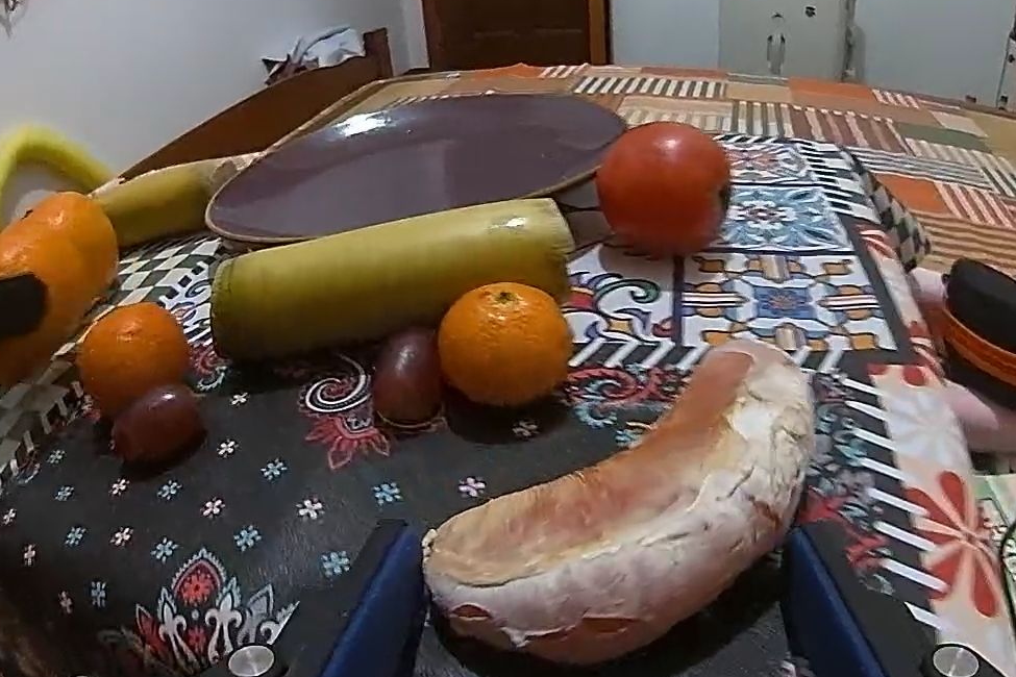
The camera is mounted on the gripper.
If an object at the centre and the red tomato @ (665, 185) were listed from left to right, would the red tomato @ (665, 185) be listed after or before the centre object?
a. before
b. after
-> b
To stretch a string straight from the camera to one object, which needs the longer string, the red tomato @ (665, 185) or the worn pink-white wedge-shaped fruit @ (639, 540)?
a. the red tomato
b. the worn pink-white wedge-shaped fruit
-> a
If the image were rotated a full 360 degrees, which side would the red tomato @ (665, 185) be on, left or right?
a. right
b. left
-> a
